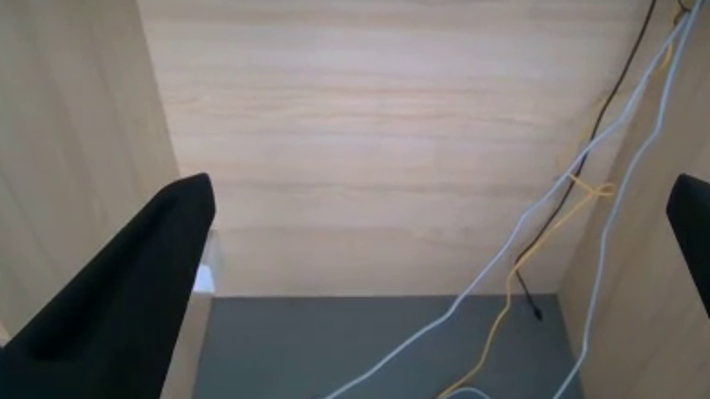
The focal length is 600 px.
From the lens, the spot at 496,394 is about 111.3 centimetres away.
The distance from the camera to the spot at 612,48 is 86.4 centimetres.
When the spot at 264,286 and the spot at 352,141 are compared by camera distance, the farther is the spot at 264,286.
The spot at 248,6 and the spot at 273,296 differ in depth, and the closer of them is the spot at 248,6.
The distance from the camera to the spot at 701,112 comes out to 77.8 centimetres.
